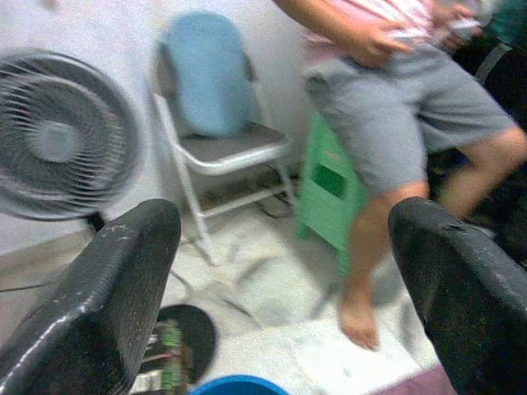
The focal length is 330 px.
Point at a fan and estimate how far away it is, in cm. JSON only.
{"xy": [70, 135], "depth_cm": 53.6}
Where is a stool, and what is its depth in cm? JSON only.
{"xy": [333, 195], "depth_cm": 106.6}
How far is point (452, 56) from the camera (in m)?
1.05
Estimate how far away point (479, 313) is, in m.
0.06
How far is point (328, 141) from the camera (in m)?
1.02
